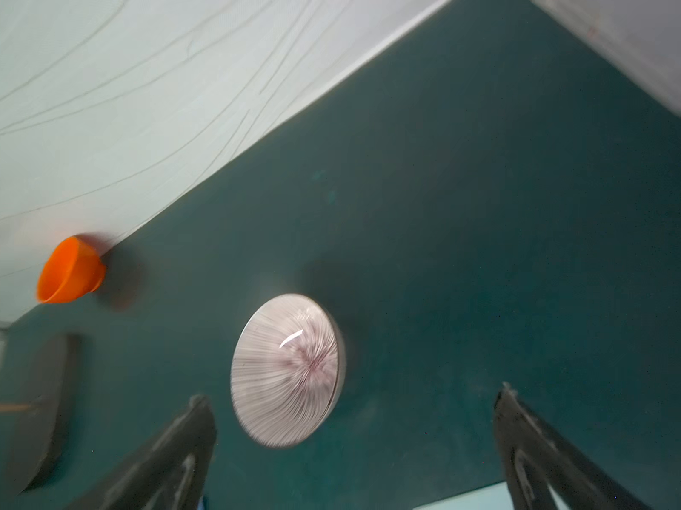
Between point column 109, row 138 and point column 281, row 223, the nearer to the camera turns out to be point column 281, row 223.
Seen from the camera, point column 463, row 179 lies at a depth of 0.286 m.
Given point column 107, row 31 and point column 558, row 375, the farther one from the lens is point column 107, row 31.
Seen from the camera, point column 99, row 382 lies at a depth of 0.452 m.
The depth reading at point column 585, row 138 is 0.245 m.
